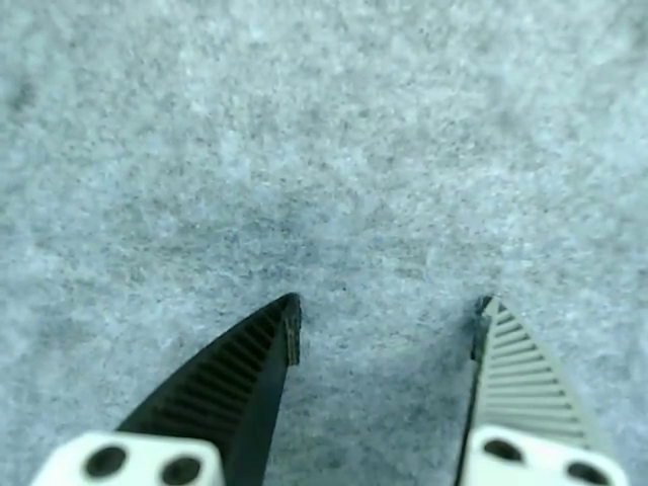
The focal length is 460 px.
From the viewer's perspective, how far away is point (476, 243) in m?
0.138

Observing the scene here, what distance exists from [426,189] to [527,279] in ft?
0.137

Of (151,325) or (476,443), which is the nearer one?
(476,443)

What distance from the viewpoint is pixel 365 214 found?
138mm

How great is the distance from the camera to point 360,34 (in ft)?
0.416

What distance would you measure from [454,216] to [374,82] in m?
0.045

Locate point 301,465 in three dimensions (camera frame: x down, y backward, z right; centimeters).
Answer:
(7.5, -15.8, -0.8)

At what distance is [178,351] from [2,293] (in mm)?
59

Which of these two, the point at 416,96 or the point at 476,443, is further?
the point at 416,96

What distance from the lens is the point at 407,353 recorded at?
147mm

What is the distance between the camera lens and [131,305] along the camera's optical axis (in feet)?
0.498

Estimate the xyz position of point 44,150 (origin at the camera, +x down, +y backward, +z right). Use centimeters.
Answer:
(-2.9, -14.0, -8.6)

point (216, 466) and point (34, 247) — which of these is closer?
point (216, 466)

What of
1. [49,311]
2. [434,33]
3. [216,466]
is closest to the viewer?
[216,466]

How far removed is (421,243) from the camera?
13.9 cm

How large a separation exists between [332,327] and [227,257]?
40 millimetres

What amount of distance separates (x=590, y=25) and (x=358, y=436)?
142 mm

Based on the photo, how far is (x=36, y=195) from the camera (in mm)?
143

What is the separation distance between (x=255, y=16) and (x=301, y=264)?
0.071 metres

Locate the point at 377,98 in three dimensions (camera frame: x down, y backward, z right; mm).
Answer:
(-42, -130, 15)

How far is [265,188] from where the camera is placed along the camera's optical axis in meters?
0.137

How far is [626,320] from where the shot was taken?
0.464 ft

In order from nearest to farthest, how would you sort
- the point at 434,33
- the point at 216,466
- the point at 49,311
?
the point at 216,466 < the point at 434,33 < the point at 49,311
